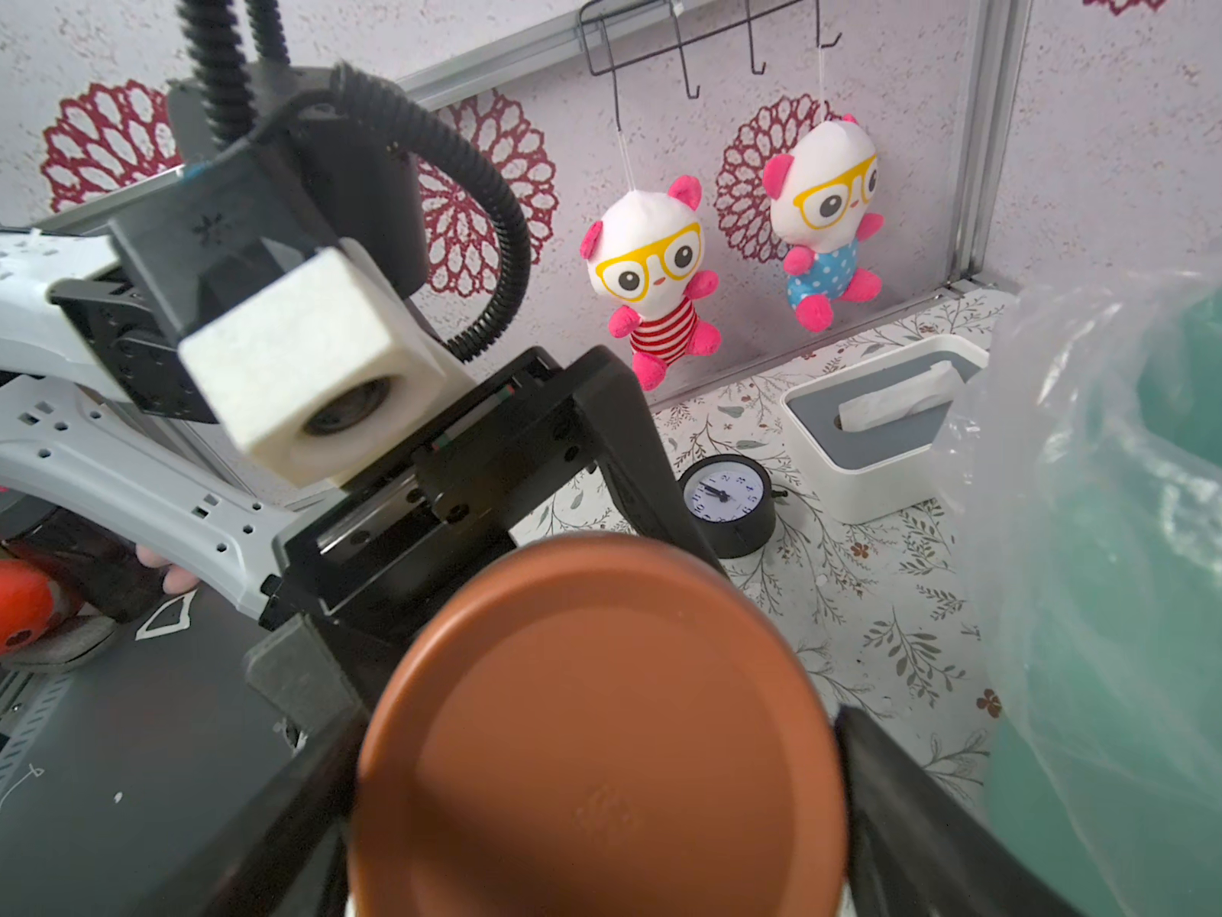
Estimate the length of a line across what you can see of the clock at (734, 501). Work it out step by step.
Actual size ≈ 9.4 cm
Endpoints: (707, 456), (761, 546)
Apparent size = sqrt((761 - 707)^2 + (546 - 456)^2) = 105 px
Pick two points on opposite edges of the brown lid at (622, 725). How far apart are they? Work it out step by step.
Actual size ≈ 7.4 cm
Endpoints: (370, 725), (829, 725)
Apparent size = 829 - 370 = 459 px
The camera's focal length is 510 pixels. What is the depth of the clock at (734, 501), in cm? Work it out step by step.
Depth = focal length * actual size / apparent size = 510 * 9.4 / 105 = 45.7 cm
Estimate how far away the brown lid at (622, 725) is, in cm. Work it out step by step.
Depth = focal length * actual size / apparent size = 510 * 7.4 / 459 = 8.2 cm
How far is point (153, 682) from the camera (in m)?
0.556
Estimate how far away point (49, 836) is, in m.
0.455
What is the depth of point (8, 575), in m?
0.558
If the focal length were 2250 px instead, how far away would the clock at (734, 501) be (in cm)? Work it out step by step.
Depth = focal length * actual size / apparent size = 2250 * 9.4 / 105 = 201.4 cm
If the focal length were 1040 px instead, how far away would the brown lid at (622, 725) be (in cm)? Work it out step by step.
Depth = focal length * actual size / apparent size = 1040 * 7.4 / 459 = 16.8 cm
